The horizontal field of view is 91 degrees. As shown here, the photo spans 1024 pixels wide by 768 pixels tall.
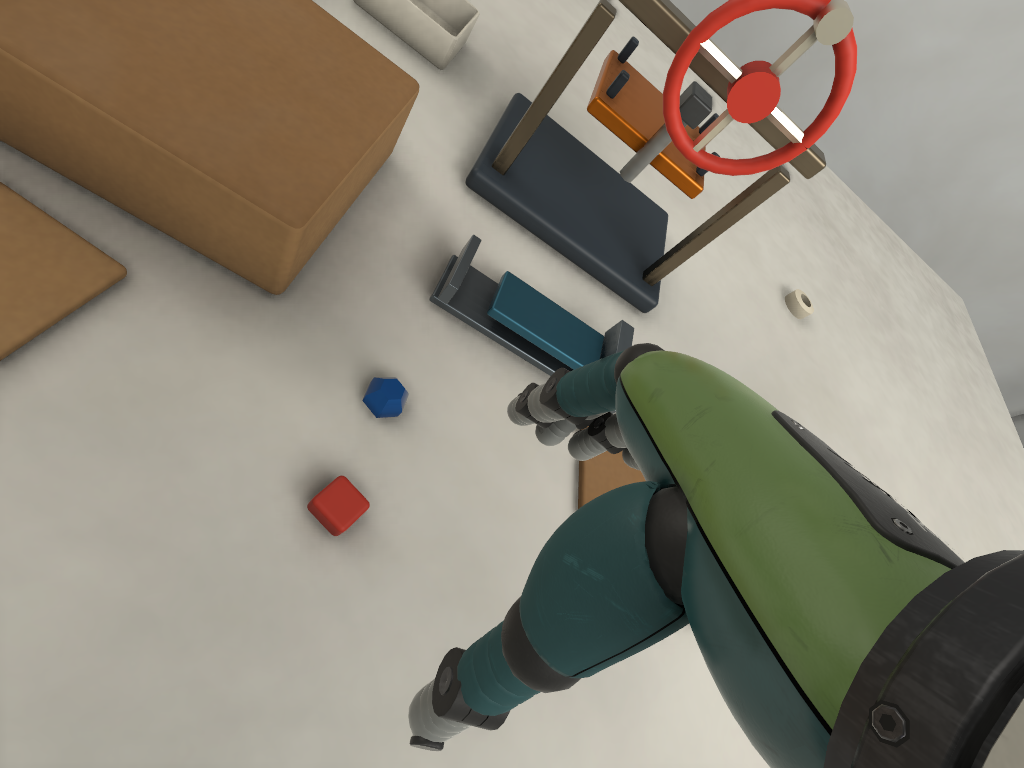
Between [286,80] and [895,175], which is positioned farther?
[895,175]

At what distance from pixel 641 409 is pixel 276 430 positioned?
229mm

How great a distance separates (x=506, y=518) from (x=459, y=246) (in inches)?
8.71

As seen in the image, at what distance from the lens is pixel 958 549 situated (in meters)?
0.673

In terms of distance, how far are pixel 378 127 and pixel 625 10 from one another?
76.9 centimetres

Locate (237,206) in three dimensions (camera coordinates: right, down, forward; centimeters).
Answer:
(-14.0, -9.0, 25.5)

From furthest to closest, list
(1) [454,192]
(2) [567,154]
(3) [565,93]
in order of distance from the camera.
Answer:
(3) [565,93] → (2) [567,154] → (1) [454,192]

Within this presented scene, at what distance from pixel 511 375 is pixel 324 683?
0.226 metres

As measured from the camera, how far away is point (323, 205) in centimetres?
27.6

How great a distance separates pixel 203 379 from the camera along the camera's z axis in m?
0.269

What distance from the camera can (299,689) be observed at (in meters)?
0.235

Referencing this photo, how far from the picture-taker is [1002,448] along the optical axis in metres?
0.957

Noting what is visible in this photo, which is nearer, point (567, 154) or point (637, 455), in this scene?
point (637, 455)

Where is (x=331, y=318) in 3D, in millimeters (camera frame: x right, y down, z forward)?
(-117, -42, 324)

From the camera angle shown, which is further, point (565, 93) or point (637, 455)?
point (565, 93)

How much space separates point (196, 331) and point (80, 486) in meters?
0.094

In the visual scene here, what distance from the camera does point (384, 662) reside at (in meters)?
0.259

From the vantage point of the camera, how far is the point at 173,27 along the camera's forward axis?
266 millimetres

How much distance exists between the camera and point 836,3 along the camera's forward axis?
0.816 feet

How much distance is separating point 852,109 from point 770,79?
4.290 ft

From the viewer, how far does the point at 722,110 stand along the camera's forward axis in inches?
35.73

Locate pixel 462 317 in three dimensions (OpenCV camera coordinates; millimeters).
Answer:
(-37, -50, 375)

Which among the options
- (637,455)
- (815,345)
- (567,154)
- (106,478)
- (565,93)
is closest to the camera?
(637,455)
